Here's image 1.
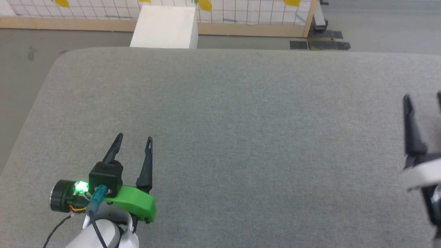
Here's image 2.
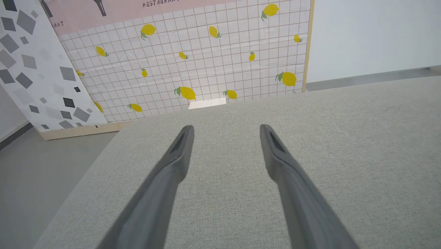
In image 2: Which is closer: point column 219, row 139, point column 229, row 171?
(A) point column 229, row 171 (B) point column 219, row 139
(A) point column 229, row 171
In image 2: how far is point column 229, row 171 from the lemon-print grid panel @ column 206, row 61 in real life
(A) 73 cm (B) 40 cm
(A) 73 cm
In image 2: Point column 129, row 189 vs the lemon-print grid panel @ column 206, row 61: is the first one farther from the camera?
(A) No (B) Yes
(A) No
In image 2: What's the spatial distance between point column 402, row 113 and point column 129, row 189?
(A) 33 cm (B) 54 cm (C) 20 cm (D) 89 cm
(B) 54 cm
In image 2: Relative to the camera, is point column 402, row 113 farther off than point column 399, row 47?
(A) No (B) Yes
(A) No
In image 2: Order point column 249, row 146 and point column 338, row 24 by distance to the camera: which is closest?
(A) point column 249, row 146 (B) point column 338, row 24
(A) point column 249, row 146
